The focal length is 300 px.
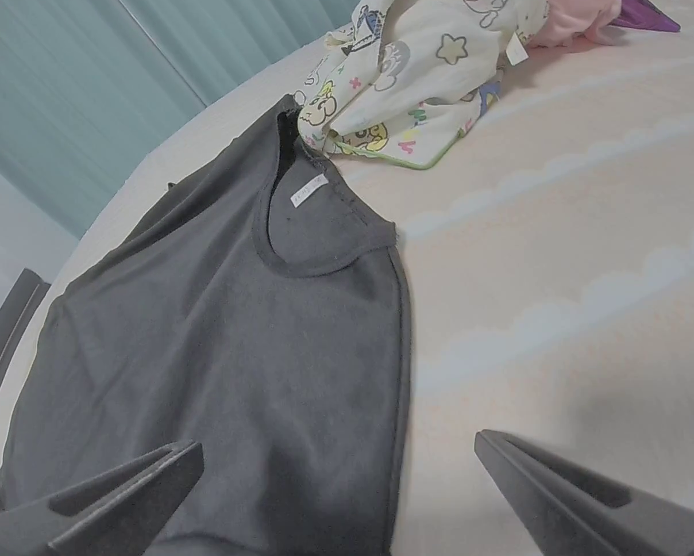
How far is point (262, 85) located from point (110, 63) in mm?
1278

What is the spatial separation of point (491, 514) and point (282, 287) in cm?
14.3

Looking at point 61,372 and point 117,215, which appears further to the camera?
point 117,215

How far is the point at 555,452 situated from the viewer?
71 mm

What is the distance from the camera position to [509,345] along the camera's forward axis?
0.098 metres

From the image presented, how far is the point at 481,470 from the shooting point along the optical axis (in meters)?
0.078

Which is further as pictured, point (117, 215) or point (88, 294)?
point (117, 215)

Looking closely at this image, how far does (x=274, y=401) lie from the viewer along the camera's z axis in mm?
120

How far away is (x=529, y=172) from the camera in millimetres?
142

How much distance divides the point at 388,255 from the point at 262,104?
54.0 cm

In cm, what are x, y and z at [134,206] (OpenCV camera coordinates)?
(-46.8, -16.4, 56.0)

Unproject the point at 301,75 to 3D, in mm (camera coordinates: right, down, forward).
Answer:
(-90, -421, 548)

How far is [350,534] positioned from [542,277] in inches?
4.58

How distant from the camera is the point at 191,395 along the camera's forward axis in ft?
0.459

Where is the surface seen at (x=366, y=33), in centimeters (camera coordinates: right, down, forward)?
(1.5, -16.5, 16.8)

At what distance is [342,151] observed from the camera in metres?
0.220

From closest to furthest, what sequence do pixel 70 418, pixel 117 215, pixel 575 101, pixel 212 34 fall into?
pixel 575 101, pixel 70 418, pixel 117 215, pixel 212 34

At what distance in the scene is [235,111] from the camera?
0.627 m

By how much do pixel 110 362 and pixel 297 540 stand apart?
0.742 feet

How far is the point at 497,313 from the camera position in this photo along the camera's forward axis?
107 millimetres

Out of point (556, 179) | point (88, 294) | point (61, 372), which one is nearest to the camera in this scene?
point (556, 179)

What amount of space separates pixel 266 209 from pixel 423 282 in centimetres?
14.9

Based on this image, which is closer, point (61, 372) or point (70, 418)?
point (70, 418)
